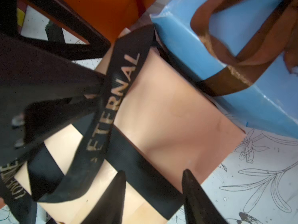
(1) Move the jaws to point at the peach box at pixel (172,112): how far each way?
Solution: 1.5 centimeters to the right; 3.2 centimeters up
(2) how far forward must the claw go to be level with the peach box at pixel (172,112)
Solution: 3.1 centimeters
